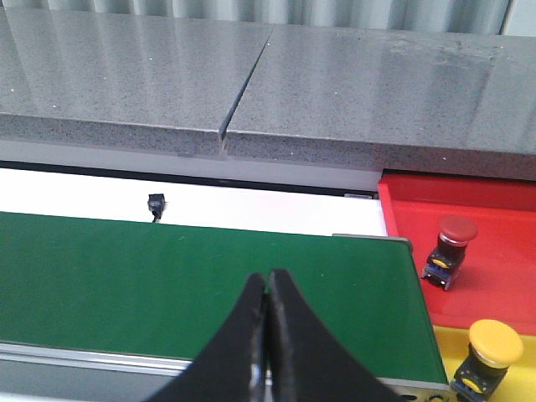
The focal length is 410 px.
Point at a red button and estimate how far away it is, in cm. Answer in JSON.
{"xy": [458, 228], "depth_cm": 41.8}
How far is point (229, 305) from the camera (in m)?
0.34
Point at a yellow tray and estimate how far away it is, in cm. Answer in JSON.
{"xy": [517, 385], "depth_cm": 36.2}
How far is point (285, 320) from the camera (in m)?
0.09
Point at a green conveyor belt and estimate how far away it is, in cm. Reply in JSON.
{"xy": [136, 288], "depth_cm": 35.4}
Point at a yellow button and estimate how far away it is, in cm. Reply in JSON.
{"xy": [497, 343], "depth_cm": 30.9}
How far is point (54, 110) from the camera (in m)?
0.58
